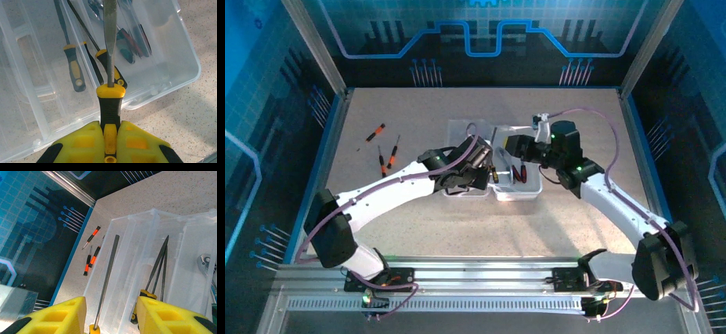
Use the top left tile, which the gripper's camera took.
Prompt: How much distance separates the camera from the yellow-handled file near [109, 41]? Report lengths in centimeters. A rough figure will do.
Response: About 7 cm.

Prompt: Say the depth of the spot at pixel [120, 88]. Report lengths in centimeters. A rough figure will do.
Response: About 8 cm.

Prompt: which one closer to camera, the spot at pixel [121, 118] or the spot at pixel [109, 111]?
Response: The spot at pixel [109, 111].

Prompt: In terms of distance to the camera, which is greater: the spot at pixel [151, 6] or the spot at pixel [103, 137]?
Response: The spot at pixel [151, 6].

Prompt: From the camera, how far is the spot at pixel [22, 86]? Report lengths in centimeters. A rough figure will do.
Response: About 23 cm.

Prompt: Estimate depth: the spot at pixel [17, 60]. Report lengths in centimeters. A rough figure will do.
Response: About 23 cm.

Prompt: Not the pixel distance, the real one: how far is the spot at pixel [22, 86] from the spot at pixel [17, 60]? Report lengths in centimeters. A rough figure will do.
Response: About 5 cm.

